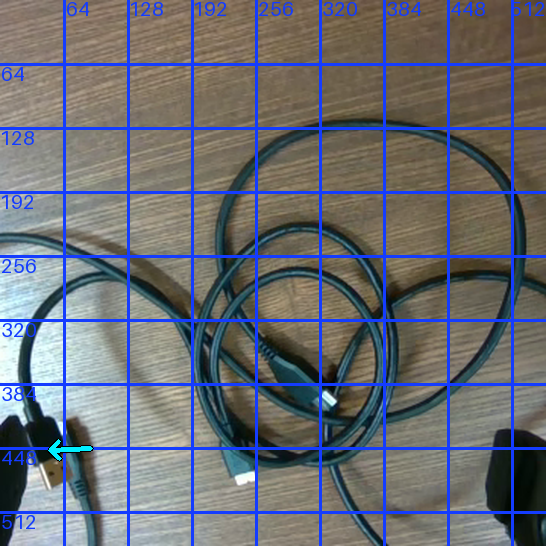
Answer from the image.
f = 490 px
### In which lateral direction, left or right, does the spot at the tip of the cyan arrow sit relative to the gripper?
left

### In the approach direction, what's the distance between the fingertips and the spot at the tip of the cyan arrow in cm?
13.4 centimeters

